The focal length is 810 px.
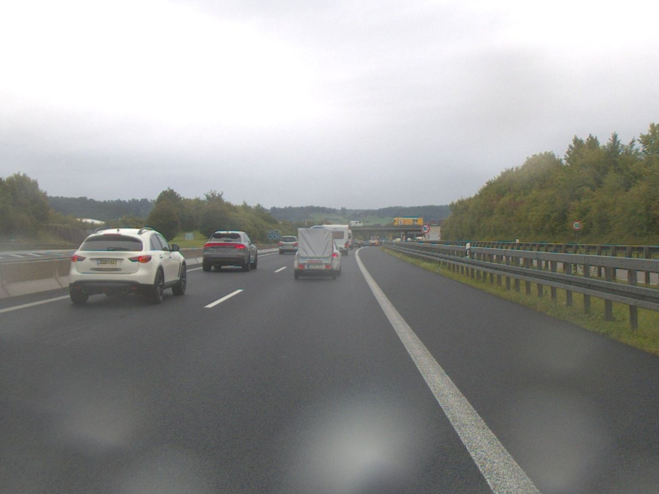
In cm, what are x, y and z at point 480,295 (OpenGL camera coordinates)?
(400, -123, -2121)

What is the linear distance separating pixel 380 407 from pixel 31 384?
3.71 meters

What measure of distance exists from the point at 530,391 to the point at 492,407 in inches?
32.4

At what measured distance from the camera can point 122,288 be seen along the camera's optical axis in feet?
55.9

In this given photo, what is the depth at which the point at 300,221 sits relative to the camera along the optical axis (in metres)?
28.5

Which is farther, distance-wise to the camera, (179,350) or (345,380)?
(179,350)

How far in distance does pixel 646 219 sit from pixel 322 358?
52072mm

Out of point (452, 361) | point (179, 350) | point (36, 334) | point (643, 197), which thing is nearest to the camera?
point (452, 361)

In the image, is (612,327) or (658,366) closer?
(658,366)

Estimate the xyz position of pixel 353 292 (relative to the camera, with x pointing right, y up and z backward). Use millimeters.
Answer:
(653, -1198, -22046)

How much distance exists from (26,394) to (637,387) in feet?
20.0

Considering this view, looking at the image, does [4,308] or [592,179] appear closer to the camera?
[4,308]

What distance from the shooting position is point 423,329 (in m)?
13.4

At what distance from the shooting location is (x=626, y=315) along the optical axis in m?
16.0

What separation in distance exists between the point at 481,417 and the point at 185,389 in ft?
9.98

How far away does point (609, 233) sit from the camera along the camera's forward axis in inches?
2597

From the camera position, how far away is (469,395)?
7842 millimetres

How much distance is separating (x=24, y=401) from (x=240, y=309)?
9.27 metres

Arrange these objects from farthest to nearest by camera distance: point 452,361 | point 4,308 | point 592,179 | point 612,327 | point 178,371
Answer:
point 592,179 > point 4,308 > point 612,327 > point 452,361 > point 178,371

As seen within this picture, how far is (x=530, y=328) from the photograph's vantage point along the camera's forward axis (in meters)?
13.7

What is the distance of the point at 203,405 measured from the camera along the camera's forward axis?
732 cm

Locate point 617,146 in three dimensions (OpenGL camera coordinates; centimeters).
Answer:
(2852, 952, -7889)

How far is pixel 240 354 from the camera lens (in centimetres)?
1052
